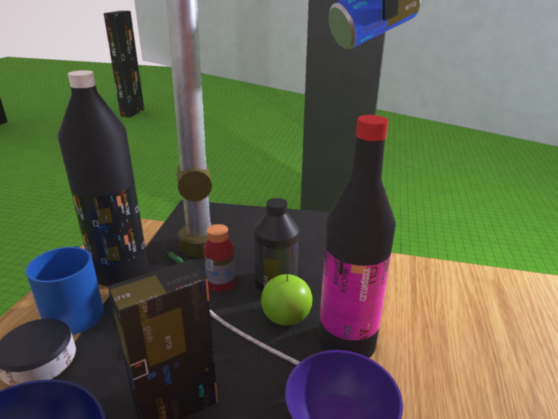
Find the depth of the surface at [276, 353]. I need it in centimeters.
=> 55.7 centimeters
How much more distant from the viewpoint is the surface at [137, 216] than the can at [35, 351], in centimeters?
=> 14.4 centimeters
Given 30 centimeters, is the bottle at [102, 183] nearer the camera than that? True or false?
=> False
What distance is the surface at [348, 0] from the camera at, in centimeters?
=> 61.3 centimeters
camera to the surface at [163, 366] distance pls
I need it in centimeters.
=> 42.9 centimeters
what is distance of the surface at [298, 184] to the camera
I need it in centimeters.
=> 239.6 centimeters
